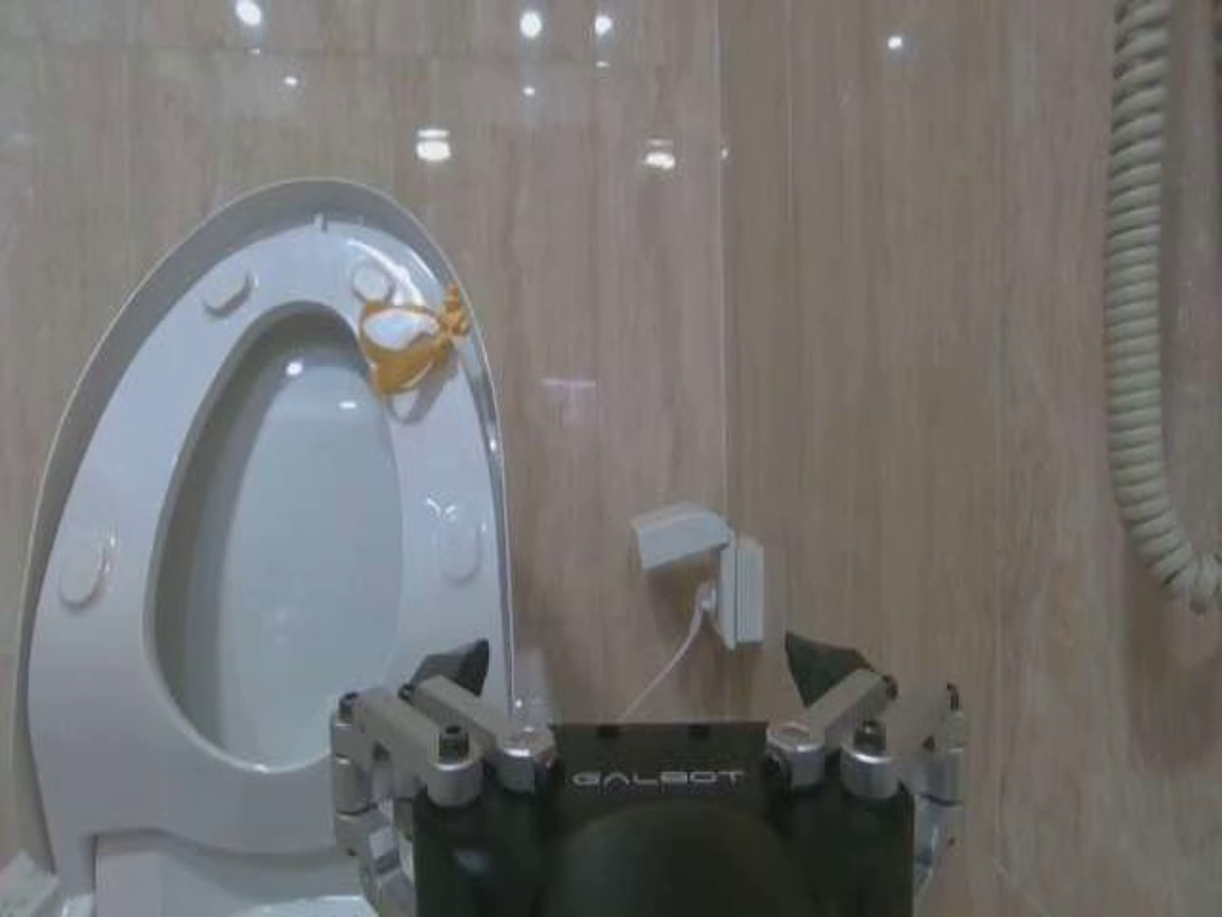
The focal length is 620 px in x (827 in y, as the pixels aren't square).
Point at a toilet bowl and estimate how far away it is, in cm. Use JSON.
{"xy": [270, 530], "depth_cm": 56.3}
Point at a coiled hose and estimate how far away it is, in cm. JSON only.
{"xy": [1190, 572], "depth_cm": 24.5}
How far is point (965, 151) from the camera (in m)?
0.373
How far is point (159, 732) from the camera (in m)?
0.475
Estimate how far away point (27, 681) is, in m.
0.472
